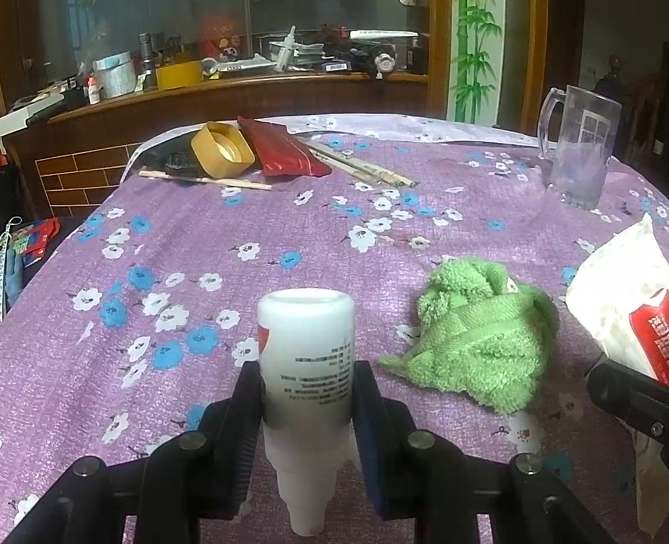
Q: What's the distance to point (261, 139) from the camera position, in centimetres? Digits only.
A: 42.5
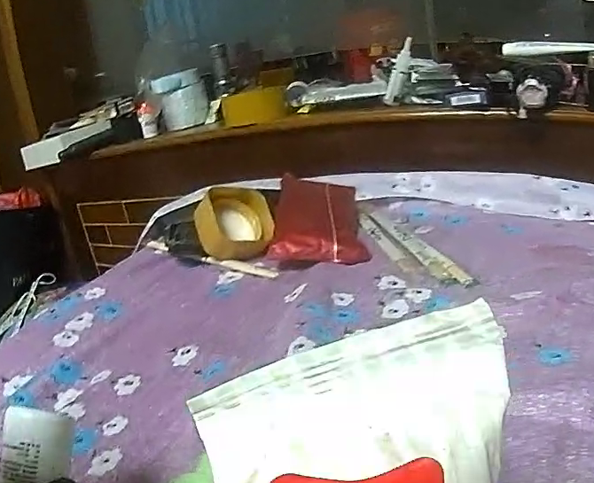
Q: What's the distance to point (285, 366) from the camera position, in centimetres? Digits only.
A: 12.4
